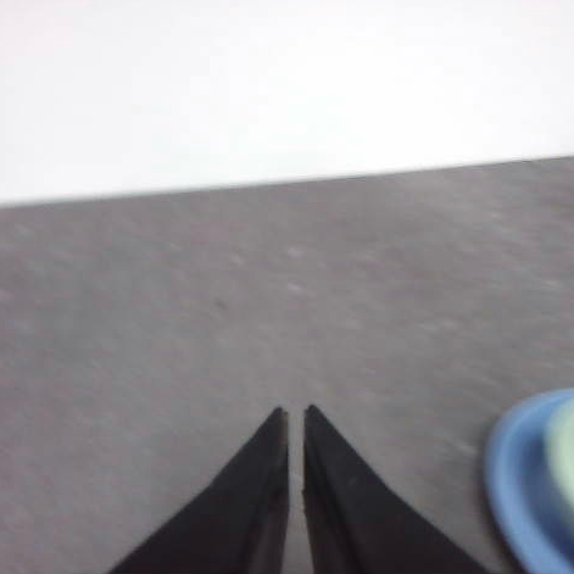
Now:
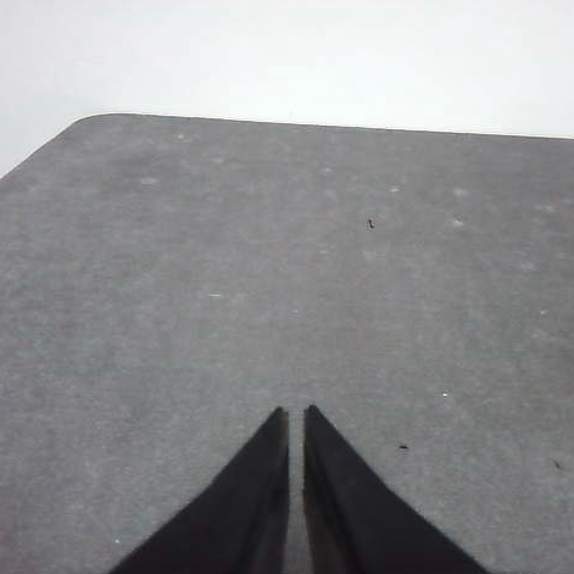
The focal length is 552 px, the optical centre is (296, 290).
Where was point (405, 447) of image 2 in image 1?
hidden
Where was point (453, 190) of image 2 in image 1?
[288, 250]
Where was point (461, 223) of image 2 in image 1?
[298, 288]
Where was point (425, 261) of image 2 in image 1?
[272, 337]
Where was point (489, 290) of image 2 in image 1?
[326, 357]
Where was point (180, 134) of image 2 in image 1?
[23, 228]
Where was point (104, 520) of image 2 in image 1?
out of view
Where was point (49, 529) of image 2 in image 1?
out of view
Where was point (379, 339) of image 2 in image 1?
[239, 431]
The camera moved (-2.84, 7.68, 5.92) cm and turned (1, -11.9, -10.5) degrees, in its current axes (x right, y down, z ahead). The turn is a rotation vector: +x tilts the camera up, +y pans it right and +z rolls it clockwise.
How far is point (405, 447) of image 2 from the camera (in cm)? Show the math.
Same point in image 1: hidden, so can't triangulate
Depth by eye ≈ 27.0 cm
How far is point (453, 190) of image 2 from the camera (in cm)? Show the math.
Same point in image 1: (288, 250)
Lens distortion: small
Corrected for the turn = (288, 250) rotated by (-1, 11.9, 10.5) degrees = (410, 269)
Disparity in y = 269 - 190 = 79 px
Pixels from centre = 269 - 290 = -21 px
Depth = (focal length * move down - pixels from centre * move ahead) / disparity = (552 * 7.68 - (-21) * 5.92) / 79 = (4239.36 - (-124.32)) / 79 = 4363.68 / 79 = 55.2 cm
